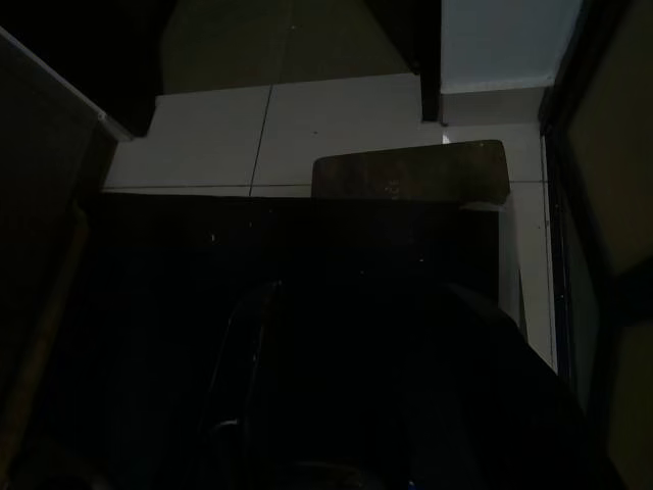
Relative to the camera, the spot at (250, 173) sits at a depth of 38.1in.
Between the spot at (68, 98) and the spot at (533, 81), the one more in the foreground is the spot at (533, 81).
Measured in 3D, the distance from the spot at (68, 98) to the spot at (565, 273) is 43.0in.
